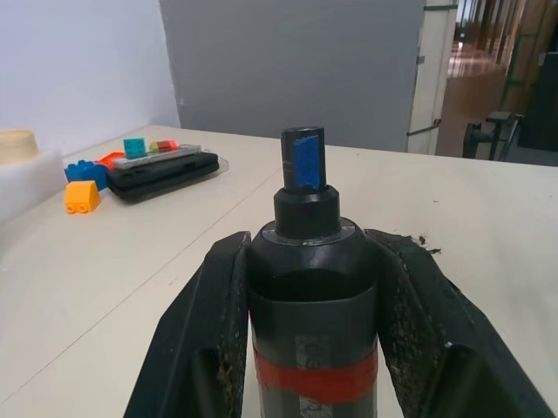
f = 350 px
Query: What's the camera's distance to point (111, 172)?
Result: 47.7 cm.
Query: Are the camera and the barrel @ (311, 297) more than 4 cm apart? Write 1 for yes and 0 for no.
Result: 1
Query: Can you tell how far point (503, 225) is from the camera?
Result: 36.5 cm.
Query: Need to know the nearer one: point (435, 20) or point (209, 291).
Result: Point (209, 291).
